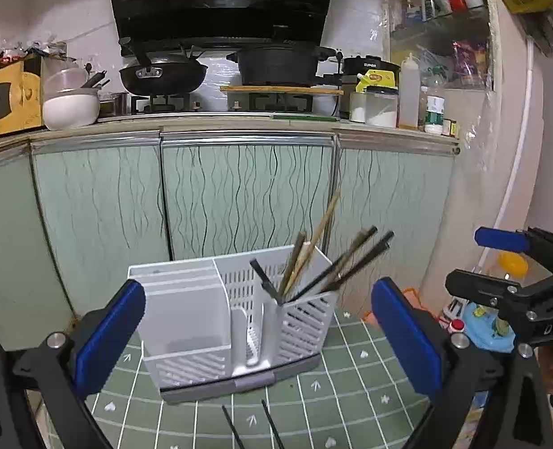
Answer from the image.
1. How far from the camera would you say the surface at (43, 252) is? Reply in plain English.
That's 66.4 centimetres.
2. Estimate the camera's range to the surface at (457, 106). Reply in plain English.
69.5 centimetres, roughly.
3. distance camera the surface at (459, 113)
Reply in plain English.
It's 69.2 centimetres away.
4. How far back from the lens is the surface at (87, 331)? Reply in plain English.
Looks like 6.8 centimetres.
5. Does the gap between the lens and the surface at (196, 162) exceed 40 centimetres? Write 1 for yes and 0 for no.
1
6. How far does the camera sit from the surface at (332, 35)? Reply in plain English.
104.8 centimetres.
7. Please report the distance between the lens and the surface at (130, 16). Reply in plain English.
Approximately 76.9 centimetres.
